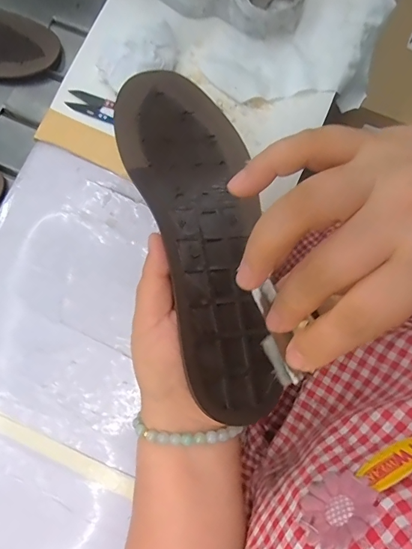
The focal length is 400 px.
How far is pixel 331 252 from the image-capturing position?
16.5 cm

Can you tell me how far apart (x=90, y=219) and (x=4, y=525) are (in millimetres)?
274

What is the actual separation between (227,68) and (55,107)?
17.5cm

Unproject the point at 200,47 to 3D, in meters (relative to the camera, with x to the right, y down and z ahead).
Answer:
(-0.005, -0.230, 0.405)

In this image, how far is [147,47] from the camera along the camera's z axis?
38.9 cm

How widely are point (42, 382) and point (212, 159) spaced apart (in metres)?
0.243

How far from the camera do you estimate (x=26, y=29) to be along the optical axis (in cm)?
46.5

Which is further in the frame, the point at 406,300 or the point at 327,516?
the point at 327,516

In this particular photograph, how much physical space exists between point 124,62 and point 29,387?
0.314 metres

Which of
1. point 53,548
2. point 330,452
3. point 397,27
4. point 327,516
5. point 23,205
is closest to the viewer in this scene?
point 327,516

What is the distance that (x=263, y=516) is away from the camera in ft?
0.752

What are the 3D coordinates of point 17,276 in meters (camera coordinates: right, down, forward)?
(-0.178, 0.001, 0.377)

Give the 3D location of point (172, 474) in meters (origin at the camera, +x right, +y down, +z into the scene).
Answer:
(-0.020, 0.119, 0.239)

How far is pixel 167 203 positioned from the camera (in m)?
0.259

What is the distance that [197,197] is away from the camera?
26.7 centimetres

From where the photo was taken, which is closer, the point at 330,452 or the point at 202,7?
the point at 330,452

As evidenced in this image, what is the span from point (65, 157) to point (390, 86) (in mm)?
734

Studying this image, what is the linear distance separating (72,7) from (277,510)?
55.8 centimetres

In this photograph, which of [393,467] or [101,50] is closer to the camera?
[393,467]

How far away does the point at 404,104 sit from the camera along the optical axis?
2.800 ft

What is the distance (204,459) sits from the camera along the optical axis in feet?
0.785

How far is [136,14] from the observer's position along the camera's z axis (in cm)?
40.7

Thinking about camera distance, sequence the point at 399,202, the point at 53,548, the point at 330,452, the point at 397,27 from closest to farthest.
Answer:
the point at 399,202 → the point at 330,452 → the point at 53,548 → the point at 397,27
